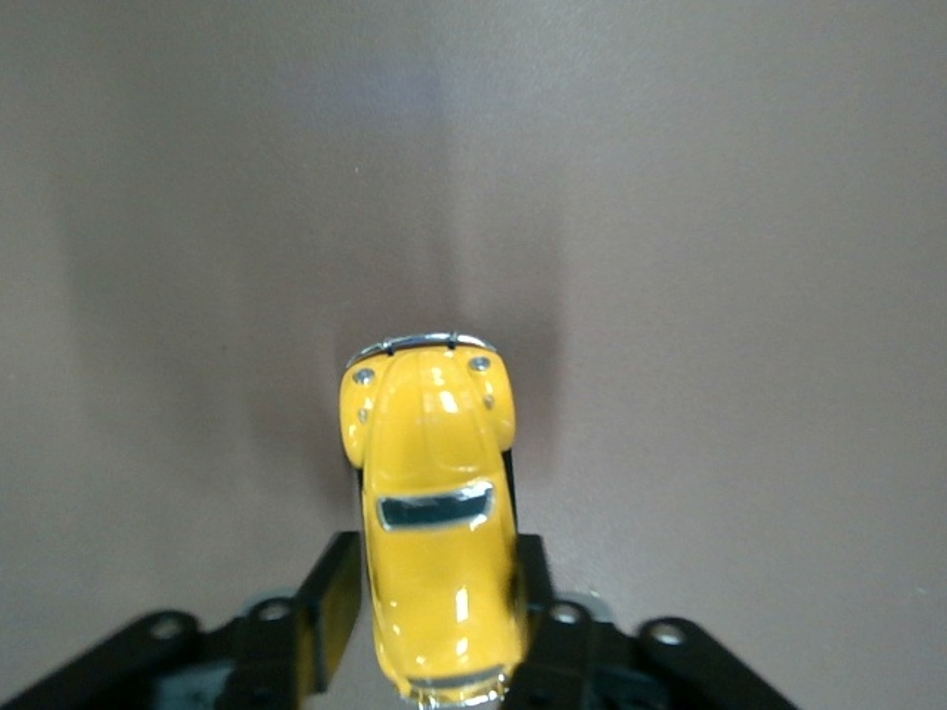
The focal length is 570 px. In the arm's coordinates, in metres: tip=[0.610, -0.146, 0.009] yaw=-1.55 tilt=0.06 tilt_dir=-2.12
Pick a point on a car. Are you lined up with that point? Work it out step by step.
Car: pixel (437, 518)
Going straight down, the gripper lands at: (439, 565)
Gap right in the image ≈ 0.000 m
Gap up in the image ≈ 0.024 m
Image right, in the arm's axes = (cos(yaw), sin(yaw)) = (cos(-1.55), sin(-1.55)) = (0.021, -1.000)
Image up, in the arm's axes = (-sin(yaw), cos(yaw)) = (1.000, 0.021)
Move = gap right × image right + gap up × image up = 0.000 × (0.021, -1.000) + 0.024 × (1.000, 0.021) = (0.024, 0.001) m
Goal = tip + move = (0.610, -0.146) + (0.024, 0.001) = (0.634, -0.145) m
Length of the move = √(0.024² + 0.001²) = 0.024 m
Lined up (within 0.02 m)? 0.024 ≥ 0.02, so no
